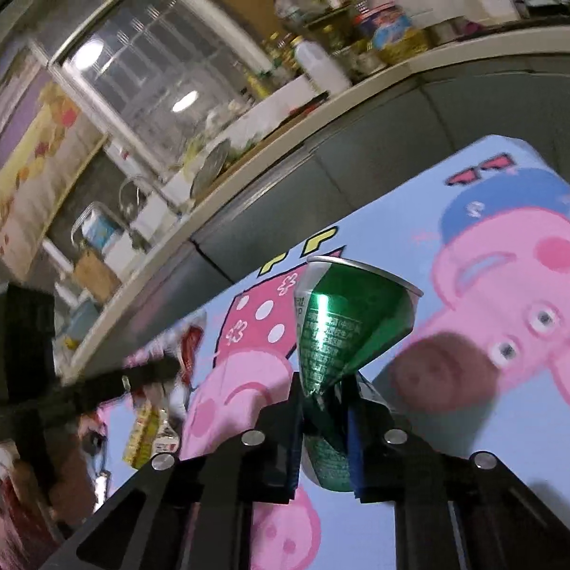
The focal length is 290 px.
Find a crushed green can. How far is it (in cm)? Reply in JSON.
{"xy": [343, 323], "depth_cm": 9.9}
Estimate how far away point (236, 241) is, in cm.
73.1
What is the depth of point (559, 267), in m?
0.143
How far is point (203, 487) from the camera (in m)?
0.060
